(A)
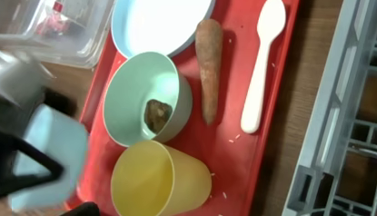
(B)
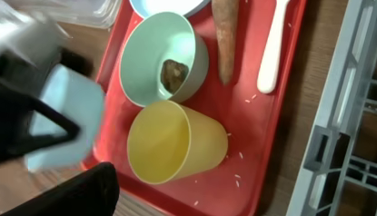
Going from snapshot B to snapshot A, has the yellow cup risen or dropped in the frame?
Dropped.
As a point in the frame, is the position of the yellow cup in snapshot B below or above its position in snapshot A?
Above.
